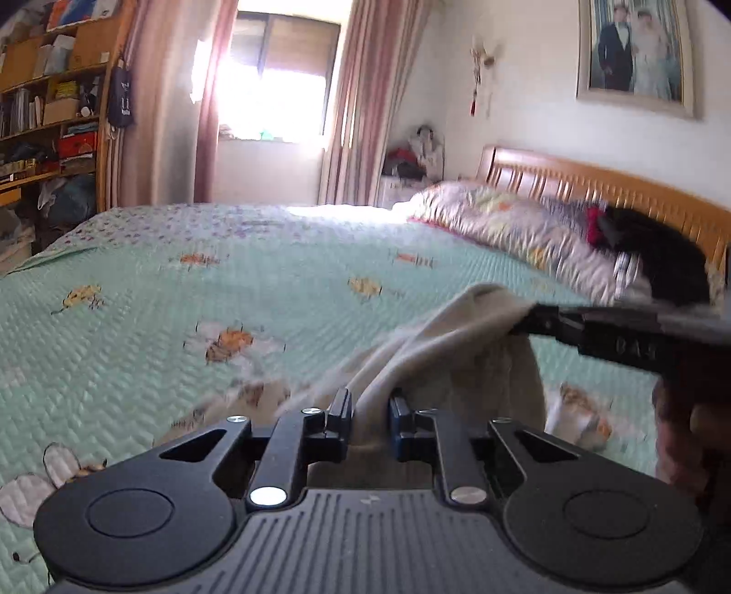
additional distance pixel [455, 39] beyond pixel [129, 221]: 101 centimetres.
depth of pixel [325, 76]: 260 centimetres.
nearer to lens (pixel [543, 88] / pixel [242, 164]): Pixel [543, 88].
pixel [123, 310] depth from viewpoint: 46 centimetres.
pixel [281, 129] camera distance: 260 centimetres.
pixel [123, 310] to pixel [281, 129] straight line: 271 centimetres.
